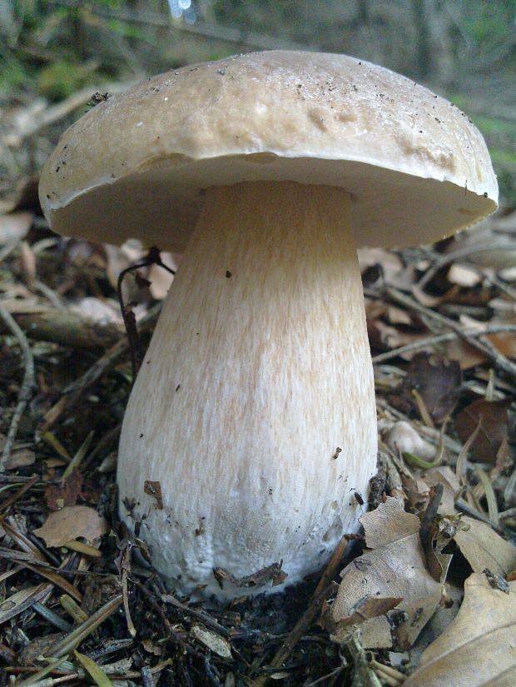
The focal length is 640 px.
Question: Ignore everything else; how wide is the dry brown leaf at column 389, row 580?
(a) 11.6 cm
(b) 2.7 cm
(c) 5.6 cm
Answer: (b) 2.7 cm

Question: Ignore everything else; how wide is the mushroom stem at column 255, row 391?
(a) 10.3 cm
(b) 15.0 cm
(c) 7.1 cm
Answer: (c) 7.1 cm

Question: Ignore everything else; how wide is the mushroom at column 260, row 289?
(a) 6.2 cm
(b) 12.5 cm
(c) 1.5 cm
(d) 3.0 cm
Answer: (b) 12.5 cm

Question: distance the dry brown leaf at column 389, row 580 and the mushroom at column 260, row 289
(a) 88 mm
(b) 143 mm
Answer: (a) 88 mm

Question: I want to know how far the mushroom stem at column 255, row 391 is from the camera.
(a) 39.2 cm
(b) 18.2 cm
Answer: (b) 18.2 cm

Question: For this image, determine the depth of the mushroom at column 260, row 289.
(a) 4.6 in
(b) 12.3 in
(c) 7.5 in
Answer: (c) 7.5 in

